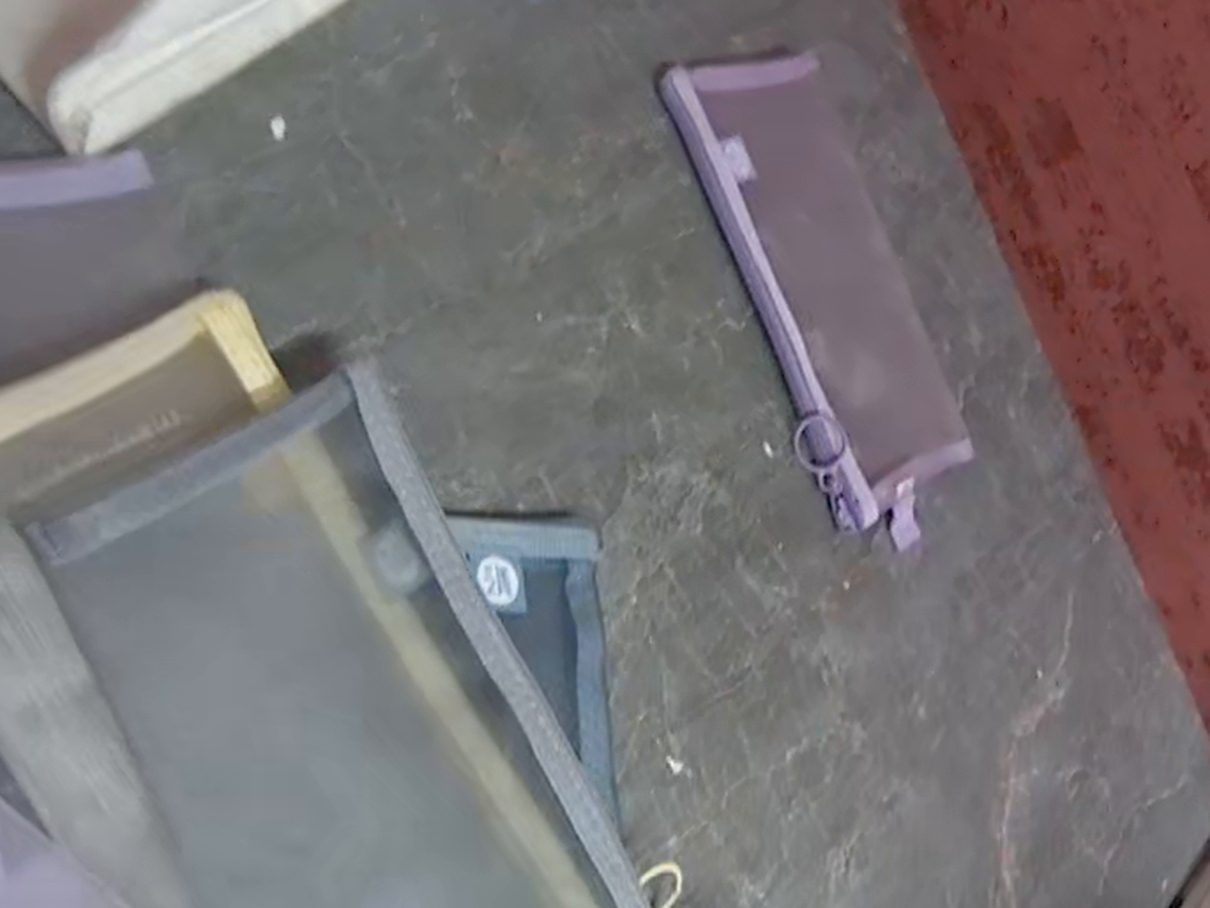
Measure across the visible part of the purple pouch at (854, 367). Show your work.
Actual size ≈ 23.1 cm
Edges: (740, 62), (918, 536)
Size in the image = √((918 − 740)² + (536 − 62)²) = 506 px
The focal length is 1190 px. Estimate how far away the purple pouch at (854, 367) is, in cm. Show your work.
Distance = focal length × actual size ÷ size in the image = 1190 × 23.1 ÷ 506 = 54.3 cm
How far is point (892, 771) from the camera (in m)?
0.495
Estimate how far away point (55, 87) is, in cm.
33.4
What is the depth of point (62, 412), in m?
0.303
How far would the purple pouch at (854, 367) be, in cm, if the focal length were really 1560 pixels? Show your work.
Distance = focal length × actual size ÷ size in the image = 1560 × 23.1 ÷ 506 = 71.2 cm
